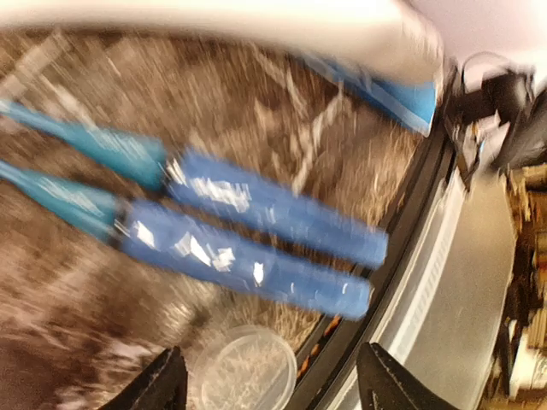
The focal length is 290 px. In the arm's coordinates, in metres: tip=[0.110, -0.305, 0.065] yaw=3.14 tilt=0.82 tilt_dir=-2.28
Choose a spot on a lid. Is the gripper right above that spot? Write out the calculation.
Lid: at (245, 371)
Where the gripper would land: (206, 327)
Offset right in the image: about 0.023 m
Offset up in the image: about -0.029 m
Image right, in the arm's axes = (cos(yaw), sin(yaw)) = (cos(3.14), sin(3.14)) = (-1.000, 0.002)
Image up, in the arm's axes = (-sin(yaw), cos(yaw)) = (-0.002, -1.000)
Move = offset right * image right + offset up * image up = 0.023 * (-1.000, 0.002) + (-0.029) * (-0.002, -1.000) = (-0.023, 0.029) m
Target = tip + move = (0.110, -0.305) + (-0.023, 0.029) = (0.087, -0.276) m
Distance to move = sqrt((-0.023)^2 + 0.029^2) = 0.037 m
Lined up (within 0.02 m)? 0.037 >= 0.02, so no
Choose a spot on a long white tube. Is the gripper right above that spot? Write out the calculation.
Long white tube: at (380, 38)
Where the gripper would land: (206, 327)
Offset right in the image: about 0.095 m
Offset up in the image: about 0.181 m
Image right, in the arm's axes = (cos(yaw), sin(yaw)) = (cos(3.14), sin(3.14)) = (-1.000, 0.002)
Image up, in the arm's axes = (-sin(yaw), cos(yaw)) = (-0.002, -1.000)
Move = offset right * image right + offset up * image up = 0.095 * (-1.000, 0.002) + 0.181 * (-0.002, -1.000) = (-0.095, -0.181) m
Target = tip + move = (0.110, -0.305) + (-0.095, -0.181) = (0.015, -0.486) m
Distance to move = sqrt((-0.095)^2 + (-0.181)^2) = 0.204 m
Lined up (within 0.02 m)? 0.204 >= 0.02, so no
